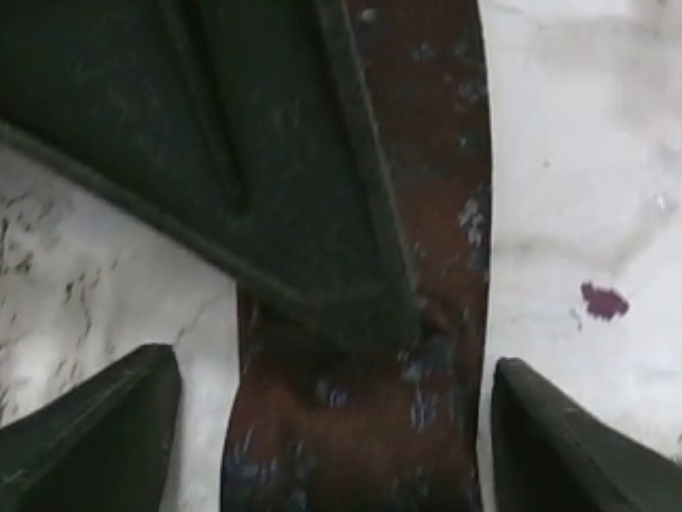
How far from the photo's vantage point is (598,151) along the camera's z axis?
0.18 meters

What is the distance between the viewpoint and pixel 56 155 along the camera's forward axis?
0.12 metres

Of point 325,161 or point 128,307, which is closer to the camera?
point 325,161

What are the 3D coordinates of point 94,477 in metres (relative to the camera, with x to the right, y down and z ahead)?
(-0.032, 0.029, 0.109)

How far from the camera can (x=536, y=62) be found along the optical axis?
195 mm

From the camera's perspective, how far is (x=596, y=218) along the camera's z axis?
173 millimetres

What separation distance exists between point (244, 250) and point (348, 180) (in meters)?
0.02

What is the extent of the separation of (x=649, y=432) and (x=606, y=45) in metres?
0.10

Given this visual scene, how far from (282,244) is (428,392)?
3.0 centimetres

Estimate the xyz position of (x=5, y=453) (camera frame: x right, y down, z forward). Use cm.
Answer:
(-3.9, 2.3, 9.6)

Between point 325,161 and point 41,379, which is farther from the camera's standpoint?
point 41,379

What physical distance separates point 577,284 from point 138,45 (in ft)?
0.32

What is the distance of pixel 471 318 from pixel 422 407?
0.02 meters

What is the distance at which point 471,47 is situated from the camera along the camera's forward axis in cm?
17.0

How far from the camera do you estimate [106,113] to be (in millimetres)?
120

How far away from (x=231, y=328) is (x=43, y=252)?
0.04 metres

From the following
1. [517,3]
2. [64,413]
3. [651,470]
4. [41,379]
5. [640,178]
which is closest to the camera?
[651,470]

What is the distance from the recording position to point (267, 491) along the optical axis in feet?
0.37

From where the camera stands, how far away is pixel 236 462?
4.59 inches

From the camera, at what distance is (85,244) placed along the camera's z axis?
0.17m

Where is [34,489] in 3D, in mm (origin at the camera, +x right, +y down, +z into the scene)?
(-33, 25, 90)

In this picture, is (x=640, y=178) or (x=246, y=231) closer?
(x=246, y=231)

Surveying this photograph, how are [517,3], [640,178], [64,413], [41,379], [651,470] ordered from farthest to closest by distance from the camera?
[517,3] → [640,178] → [41,379] → [64,413] → [651,470]
